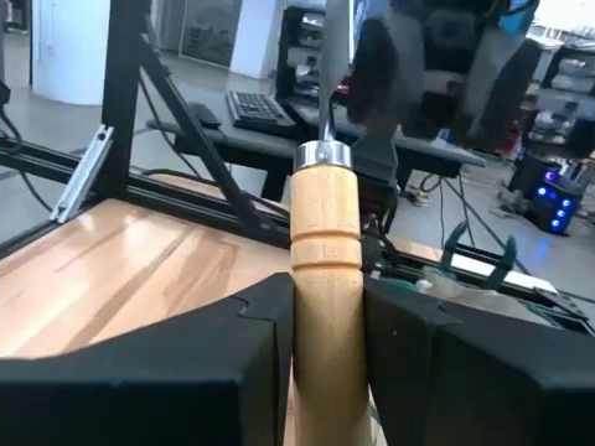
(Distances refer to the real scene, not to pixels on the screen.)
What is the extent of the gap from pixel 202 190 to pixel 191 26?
449.4 centimetres

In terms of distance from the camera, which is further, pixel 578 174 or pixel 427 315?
pixel 578 174

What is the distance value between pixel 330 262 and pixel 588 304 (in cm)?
359.0

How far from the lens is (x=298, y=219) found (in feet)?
0.336

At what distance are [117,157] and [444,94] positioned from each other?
0.499 meters

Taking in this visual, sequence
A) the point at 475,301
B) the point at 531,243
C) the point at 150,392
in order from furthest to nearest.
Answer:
1. the point at 531,243
2. the point at 475,301
3. the point at 150,392

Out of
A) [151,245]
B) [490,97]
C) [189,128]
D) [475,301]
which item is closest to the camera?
[490,97]

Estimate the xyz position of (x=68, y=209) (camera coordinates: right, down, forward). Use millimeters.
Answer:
(-297, -17, 512)

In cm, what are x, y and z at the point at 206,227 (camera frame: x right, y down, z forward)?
(-13.6, 0.7, 59.6)

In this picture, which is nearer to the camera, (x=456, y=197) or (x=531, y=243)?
(x=531, y=243)

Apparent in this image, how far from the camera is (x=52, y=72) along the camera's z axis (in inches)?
143.80

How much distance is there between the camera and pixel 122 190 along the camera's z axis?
0.602 m

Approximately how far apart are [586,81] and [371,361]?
0.665 feet

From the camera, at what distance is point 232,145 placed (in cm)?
85.6

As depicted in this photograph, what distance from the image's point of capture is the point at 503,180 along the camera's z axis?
5.418 meters

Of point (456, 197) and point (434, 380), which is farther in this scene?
point (456, 197)

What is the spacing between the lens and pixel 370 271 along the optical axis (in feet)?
1.907

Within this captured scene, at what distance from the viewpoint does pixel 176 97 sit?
550 millimetres

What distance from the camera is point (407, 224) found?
3471mm

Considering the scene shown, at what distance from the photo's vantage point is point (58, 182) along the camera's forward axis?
0.592 meters

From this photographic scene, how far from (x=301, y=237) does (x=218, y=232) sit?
0.503 metres

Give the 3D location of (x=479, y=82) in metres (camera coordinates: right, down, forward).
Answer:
(0.091, -0.071, 0.204)

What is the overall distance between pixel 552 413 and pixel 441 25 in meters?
0.219
